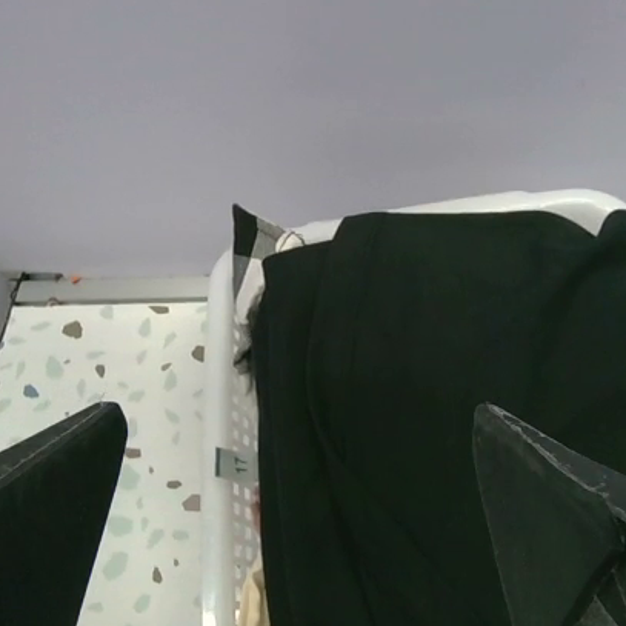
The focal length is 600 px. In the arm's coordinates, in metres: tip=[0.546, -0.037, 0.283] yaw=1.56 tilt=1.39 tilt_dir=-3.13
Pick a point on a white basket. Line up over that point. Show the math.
White basket: at (229, 537)
Where the gripper would land: (344, 526)
Error right in the image ≈ -0.061 m
Error up in the image ≈ 0.005 m
Image right, in the arm's axes = (cos(yaw), sin(yaw)) = (cos(1.56), sin(1.56)) = (0.011, 1.000)
Image up, in the arm's axes = (-sin(yaw), cos(yaw)) = (-1.000, 0.011)
Move = error right * image right + error up * image up = -0.061 * (0.011, 1.000) + 0.005 * (-1.000, 0.011) = (-0.006, -0.061) m
Target = tip + move = (0.546, -0.037) + (-0.006, -0.061) = (0.540, -0.098) m
Length of the move = sqrt((-0.006)^2 + (-0.061)^2) = 0.061 m
Lined up to begin with (within 0.02 m)? 0.061 >= 0.02, so no
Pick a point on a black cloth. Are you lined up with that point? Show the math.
Black cloth: at (414, 320)
Where the gripper would land: (344, 526)
Error right in the image ≈ 0.035 m
Error up in the image ≈ 0.085 m
Image right, in the arm's axes = (cos(yaw), sin(yaw)) = (cos(1.56), sin(1.56)) = (0.011, 1.000)
Image up, in the arm's axes = (-sin(yaw), cos(yaw)) = (-1.000, 0.011)
Move = error right * image right + error up * image up = 0.035 * (0.011, 1.000) + 0.085 * (-1.000, 0.011) = (-0.085, 0.036) m
Target = tip + move = (0.546, -0.037) + (-0.085, 0.036) = (0.461, -0.001) m
Length of the move = sqrt((-0.085)^2 + 0.036^2) = 0.092 m
Lined up (within 0.02 m)? 0.092 >= 0.02, so no
